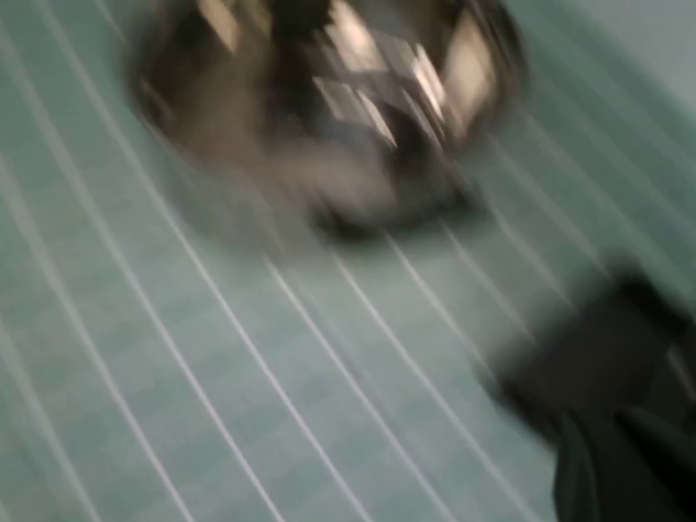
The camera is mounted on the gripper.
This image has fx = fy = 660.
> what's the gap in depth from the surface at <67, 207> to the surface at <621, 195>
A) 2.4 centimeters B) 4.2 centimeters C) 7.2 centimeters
C
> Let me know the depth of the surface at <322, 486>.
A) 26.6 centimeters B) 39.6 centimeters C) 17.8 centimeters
B
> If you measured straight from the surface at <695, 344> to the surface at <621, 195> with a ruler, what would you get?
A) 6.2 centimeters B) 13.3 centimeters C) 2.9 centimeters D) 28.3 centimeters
B
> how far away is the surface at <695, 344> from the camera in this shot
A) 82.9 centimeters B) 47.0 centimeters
B
